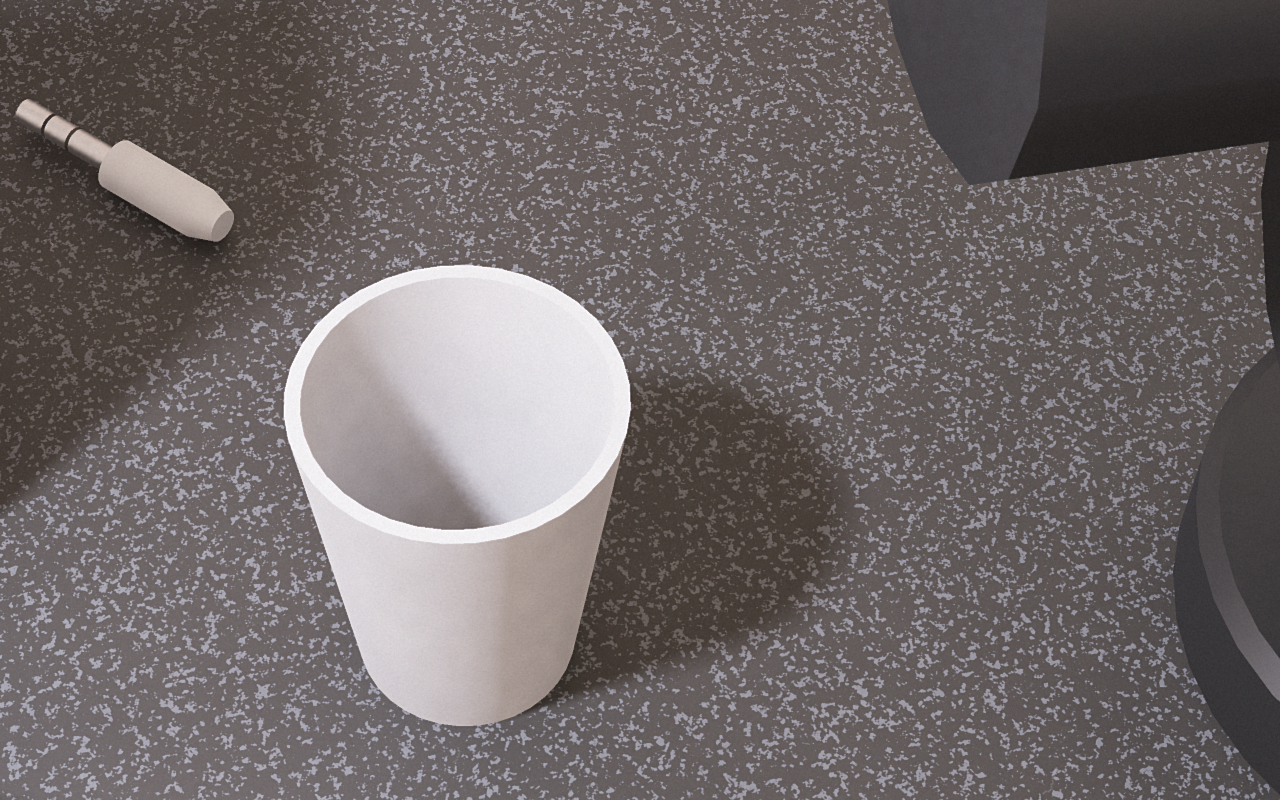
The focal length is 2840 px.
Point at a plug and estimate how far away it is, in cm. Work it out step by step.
Position in the image: (137, 176)
Edges: (110, 190), (136, 145)
Size in the image = sqrt((136 - 110)^2 + (190 - 145)^2) = 52 px
True size ≈ 1.2 cm
Depth = focal length * true size / size in the image = 2840 * 1.2 / 52 = 65.5 cm
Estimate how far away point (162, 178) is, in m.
0.666
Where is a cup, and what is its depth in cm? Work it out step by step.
Position in the image: (460, 450)
Edges: (293, 453), (602, 528)
Size in the image = sqrt((602 - 293)^2 + (528 - 453)^2) = 318 px
True size ≈ 6.2 cm
Depth = focal length * true size / size in the image = 2840 * 6.2 / 318 = 55.4 cm
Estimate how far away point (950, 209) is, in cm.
68.4
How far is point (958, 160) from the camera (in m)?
0.486
